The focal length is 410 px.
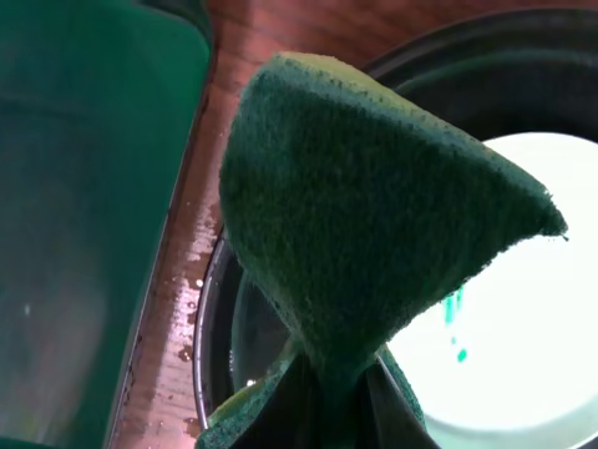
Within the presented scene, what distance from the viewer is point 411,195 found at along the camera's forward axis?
0.074 metres

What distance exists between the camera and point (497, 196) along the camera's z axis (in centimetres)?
7.4

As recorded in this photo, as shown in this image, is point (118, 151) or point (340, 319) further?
point (118, 151)

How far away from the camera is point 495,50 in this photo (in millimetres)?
194

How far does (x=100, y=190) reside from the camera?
0.210 m

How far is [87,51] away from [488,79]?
0.197m

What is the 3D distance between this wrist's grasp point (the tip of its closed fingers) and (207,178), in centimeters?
14.0

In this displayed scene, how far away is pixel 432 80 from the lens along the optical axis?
197 mm

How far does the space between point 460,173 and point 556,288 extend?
0.644 feet

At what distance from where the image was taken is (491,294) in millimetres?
222

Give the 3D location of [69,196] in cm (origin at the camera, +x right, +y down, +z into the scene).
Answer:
(-11.3, -1.4, 21.1)

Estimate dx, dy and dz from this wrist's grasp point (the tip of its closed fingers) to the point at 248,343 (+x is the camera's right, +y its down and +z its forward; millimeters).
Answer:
(-35, 31, 127)

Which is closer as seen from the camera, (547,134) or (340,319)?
(340,319)

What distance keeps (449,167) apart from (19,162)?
0.695 ft

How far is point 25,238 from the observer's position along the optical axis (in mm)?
214

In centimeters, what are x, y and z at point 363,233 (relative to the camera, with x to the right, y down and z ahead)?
(1.2, 0.2, 7.6)

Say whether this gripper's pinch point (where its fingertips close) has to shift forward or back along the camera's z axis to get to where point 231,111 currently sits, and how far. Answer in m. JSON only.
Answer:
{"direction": "forward", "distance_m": 0.111}

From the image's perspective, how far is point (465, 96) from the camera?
201 mm

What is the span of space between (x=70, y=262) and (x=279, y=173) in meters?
0.178

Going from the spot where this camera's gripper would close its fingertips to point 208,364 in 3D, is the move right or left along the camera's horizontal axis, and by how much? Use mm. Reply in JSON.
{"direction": "left", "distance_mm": 55}

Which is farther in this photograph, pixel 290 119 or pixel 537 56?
pixel 537 56

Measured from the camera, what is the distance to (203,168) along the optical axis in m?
0.210

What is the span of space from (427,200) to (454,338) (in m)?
0.180

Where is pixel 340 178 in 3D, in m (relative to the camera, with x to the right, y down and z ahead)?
(0.008, -0.009, 0.076)

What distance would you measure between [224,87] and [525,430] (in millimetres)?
265
